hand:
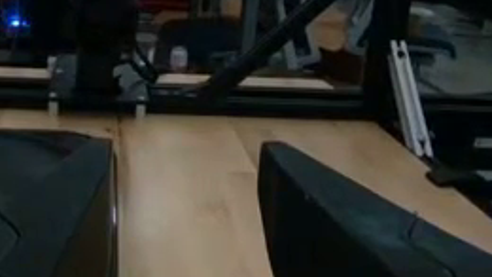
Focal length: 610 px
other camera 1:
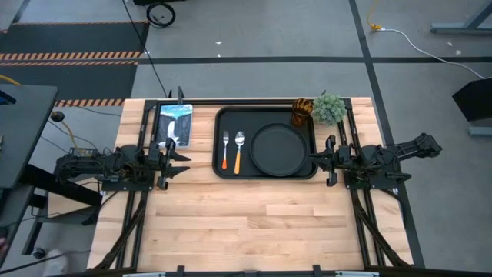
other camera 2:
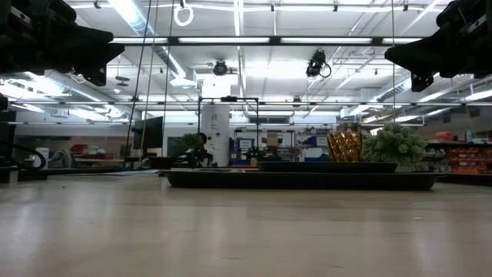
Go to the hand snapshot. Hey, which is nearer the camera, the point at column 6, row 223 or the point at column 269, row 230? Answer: point at column 6, row 223
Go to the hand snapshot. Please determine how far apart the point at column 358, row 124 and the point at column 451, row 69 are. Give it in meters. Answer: 2.735
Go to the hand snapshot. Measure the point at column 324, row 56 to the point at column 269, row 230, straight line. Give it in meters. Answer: 2.973
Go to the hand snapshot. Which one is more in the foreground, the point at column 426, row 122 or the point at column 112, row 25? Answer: point at column 112, row 25
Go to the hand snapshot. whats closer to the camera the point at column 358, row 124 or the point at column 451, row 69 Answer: point at column 358, row 124
